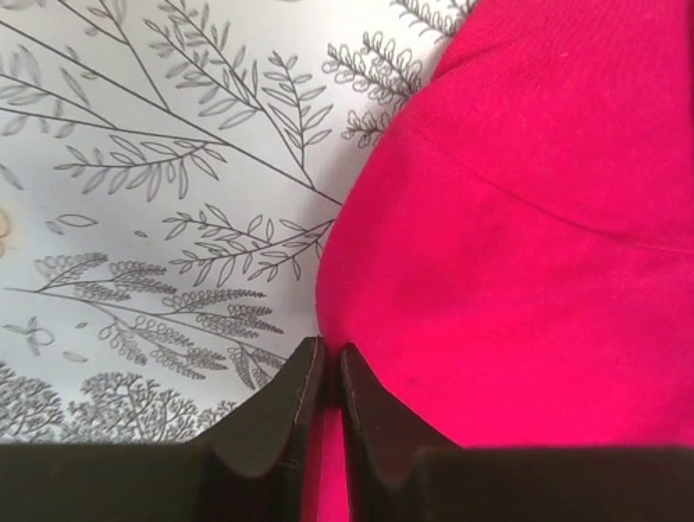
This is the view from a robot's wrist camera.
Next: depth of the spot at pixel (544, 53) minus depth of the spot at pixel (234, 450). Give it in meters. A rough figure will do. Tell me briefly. 0.06 metres.
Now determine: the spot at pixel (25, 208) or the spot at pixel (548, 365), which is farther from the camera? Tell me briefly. The farther one is the spot at pixel (548, 365).
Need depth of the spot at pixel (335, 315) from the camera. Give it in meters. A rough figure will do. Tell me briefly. Estimated at 0.15 metres.
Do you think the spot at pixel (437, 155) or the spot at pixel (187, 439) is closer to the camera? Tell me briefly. That's the spot at pixel (437, 155).
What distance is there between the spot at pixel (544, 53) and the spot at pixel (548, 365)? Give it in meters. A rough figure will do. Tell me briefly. Around 0.09 metres, point to point.
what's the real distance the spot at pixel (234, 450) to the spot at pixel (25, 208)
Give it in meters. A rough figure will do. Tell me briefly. That's roughly 0.10 metres.
